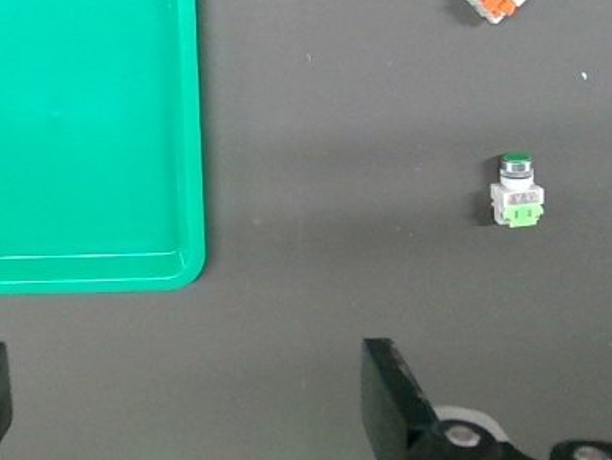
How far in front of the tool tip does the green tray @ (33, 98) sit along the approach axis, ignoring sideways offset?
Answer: Approximately 38.9 centimetres
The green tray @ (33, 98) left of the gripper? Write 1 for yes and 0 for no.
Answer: 1
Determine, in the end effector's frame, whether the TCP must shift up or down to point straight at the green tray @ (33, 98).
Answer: Up
